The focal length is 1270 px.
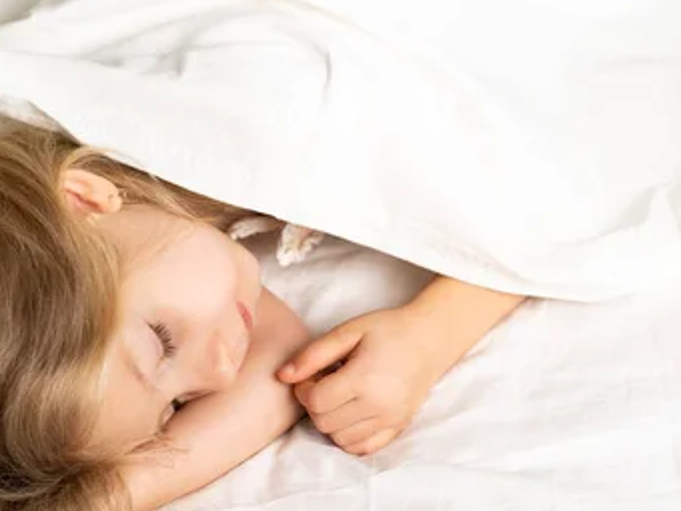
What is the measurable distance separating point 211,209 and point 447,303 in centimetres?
21

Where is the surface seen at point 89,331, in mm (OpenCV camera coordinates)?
(-163, 49, 817)

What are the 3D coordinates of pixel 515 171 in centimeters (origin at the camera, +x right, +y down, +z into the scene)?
(13, -6, 98)

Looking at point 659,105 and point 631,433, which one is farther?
point 659,105

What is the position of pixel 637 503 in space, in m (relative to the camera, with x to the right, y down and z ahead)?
(0.18, 0.15, 0.78)

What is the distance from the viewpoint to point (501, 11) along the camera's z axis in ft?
3.53

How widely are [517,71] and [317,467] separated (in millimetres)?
384

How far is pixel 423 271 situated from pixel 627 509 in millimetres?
313

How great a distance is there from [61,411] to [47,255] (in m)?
0.11

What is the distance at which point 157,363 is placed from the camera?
87cm

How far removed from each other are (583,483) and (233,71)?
0.39m

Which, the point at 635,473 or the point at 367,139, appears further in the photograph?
the point at 367,139

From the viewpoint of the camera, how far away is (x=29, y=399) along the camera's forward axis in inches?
31.1

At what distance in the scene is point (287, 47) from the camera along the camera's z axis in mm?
965

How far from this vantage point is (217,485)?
34.9 inches

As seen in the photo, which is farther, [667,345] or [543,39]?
[543,39]

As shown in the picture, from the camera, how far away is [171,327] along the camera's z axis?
889 millimetres

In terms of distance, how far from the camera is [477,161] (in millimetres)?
973

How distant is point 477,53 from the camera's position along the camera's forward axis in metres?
1.05

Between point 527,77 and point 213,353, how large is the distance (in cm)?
36

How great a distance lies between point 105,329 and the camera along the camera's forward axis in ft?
2.71
